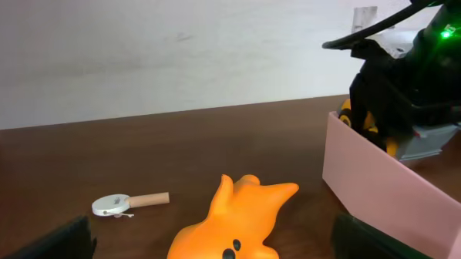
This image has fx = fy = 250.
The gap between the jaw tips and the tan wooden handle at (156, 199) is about 26 cm.
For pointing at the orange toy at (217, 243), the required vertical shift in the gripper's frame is down.
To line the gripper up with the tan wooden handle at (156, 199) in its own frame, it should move 8 cm to the left and 15 cm down.
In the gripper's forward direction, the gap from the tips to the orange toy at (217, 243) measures 8 cm.
